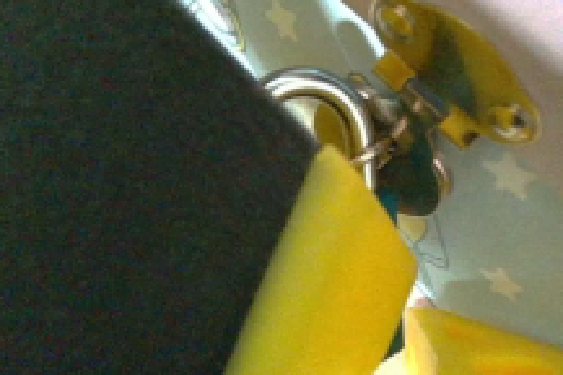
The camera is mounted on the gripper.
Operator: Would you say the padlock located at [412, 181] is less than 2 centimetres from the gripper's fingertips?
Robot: no
